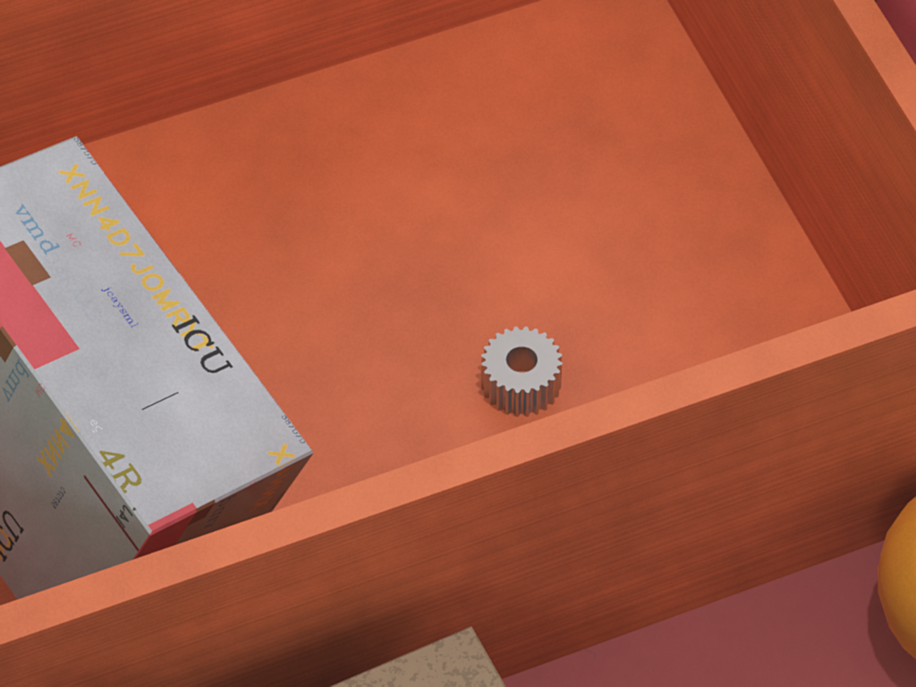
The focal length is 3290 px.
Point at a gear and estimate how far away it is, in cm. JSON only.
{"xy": [521, 385], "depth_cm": 106.5}
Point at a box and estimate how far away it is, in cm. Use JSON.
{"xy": [115, 388], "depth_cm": 94.4}
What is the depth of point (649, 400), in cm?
93.7
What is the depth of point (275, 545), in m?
0.91
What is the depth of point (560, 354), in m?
1.07
